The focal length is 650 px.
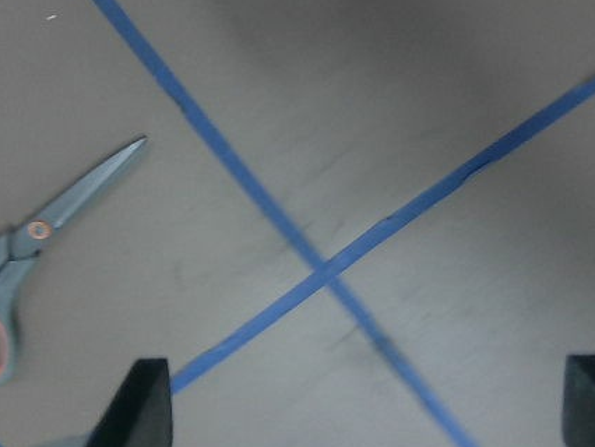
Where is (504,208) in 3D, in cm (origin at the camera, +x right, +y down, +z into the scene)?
(11.8, -0.8, 36.3)

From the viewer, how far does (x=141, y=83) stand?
354 mm

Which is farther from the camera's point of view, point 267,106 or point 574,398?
point 267,106

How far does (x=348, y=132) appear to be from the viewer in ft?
1.17

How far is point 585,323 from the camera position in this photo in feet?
1.24

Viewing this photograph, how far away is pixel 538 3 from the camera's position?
1.106 ft

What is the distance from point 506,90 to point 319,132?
0.10 meters

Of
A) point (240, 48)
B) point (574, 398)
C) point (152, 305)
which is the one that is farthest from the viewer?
point (152, 305)

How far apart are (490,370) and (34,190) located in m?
0.28

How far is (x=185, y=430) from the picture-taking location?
1.315ft

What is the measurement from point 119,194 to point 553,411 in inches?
11.26

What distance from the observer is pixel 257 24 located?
344mm

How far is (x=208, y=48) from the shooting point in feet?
1.14

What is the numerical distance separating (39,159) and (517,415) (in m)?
0.32

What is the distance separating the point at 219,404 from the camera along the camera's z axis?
39.6cm

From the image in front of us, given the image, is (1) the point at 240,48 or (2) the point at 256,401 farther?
(2) the point at 256,401

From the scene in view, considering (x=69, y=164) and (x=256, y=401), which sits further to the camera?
(x=256, y=401)

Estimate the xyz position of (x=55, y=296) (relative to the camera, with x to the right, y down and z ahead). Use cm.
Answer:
(-14.1, 4.3, 38.5)

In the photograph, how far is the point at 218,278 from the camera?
1.240 ft

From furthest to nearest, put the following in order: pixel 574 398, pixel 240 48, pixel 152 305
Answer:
1. pixel 152 305
2. pixel 240 48
3. pixel 574 398

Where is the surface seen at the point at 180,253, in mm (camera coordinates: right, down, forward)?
(-67, 17, 375)

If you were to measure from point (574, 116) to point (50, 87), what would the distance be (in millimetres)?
290

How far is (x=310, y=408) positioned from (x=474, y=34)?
0.24m
